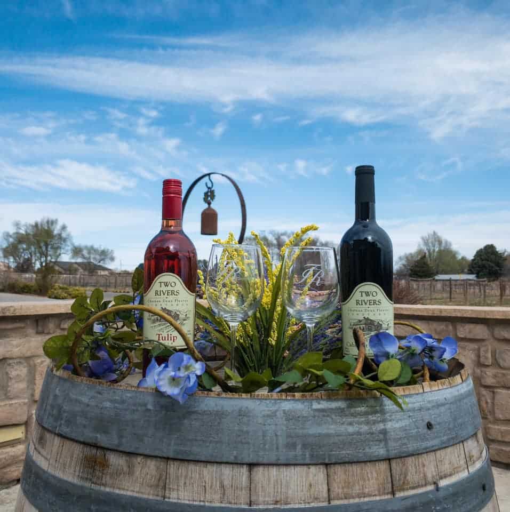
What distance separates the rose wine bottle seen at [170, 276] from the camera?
41.2 inches.
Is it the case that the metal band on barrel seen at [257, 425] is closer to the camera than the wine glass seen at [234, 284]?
Yes.
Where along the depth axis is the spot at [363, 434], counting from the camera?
34.7 inches.
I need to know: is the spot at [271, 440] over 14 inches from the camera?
Yes.
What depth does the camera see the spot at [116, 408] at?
35.9 inches.
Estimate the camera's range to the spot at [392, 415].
35.4 inches.
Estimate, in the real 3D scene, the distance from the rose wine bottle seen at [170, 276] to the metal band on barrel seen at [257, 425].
11.0 inches.
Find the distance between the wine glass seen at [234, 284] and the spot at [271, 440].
10.4 inches.
